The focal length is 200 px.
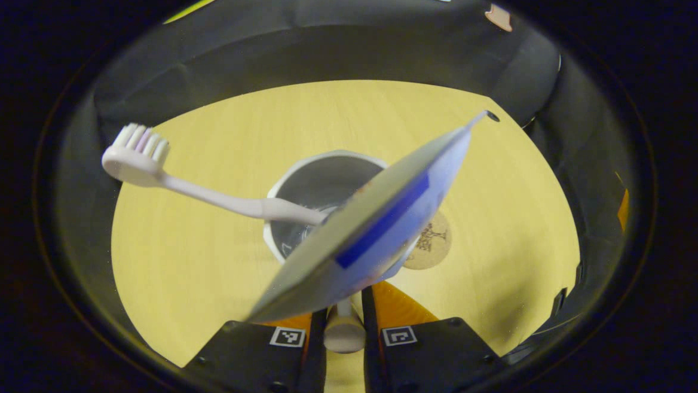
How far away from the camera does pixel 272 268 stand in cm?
19.4

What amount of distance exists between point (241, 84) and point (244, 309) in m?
0.536

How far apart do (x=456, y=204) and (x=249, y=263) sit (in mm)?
296

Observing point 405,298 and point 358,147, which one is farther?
point 358,147

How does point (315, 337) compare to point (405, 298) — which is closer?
point (315, 337)

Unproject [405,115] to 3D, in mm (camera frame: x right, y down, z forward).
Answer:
(114, -182, 339)

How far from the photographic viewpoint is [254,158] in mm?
263

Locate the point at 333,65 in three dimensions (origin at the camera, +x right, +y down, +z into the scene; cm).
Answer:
(-3.3, -35.9, 35.8)

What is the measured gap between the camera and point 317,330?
6.9cm

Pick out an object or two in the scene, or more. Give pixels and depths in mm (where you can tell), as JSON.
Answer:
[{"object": "cup", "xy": [291, 187]}, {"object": "toothpaste tube", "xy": [374, 223]}, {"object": "round coaster", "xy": [431, 244], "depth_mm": 223}, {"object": "wooden desktop", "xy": [195, 277], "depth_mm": 169}, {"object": "toothbrush", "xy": [195, 187]}]

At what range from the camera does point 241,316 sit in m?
0.156

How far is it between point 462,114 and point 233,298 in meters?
0.595

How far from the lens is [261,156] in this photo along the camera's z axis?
10.46 inches

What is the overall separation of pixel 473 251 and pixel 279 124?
390 mm

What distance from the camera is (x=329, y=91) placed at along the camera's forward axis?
365 mm

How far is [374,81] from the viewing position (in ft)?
1.340

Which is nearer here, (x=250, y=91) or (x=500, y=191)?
(x=500, y=191)

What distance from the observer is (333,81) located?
39.6 cm
